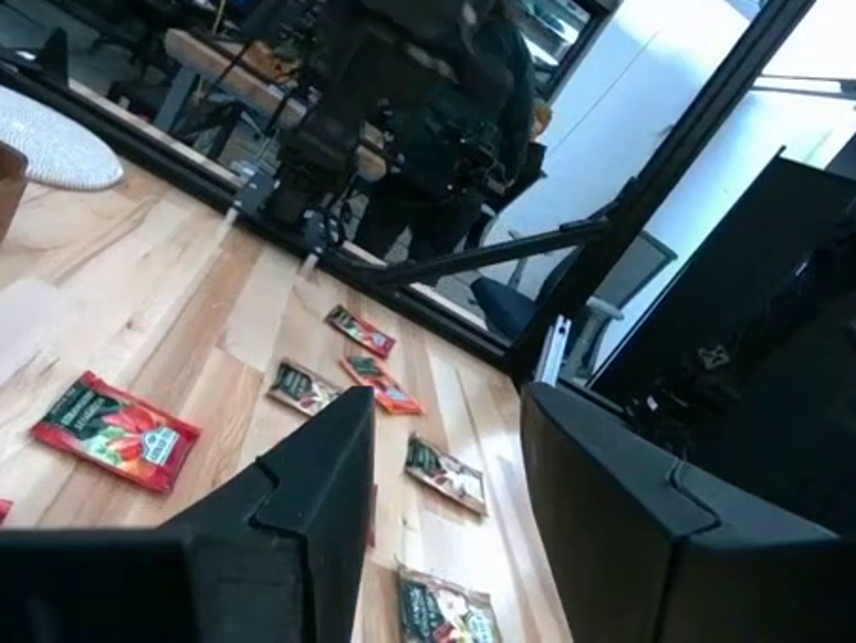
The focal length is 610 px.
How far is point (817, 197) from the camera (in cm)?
214.4
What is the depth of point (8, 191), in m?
0.395
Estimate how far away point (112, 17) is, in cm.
372.3
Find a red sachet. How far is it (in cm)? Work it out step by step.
Position in the image: (101, 424)
Edge pixels: (57, 402), (181, 466)
Span in the image = √((181 - 57)² + (466 - 402)²) = 140 px
True span ≈ 7.4 cm
Depth = focal length · true span / span in the image = 610 · 7.4 / 140 = 32.2 cm
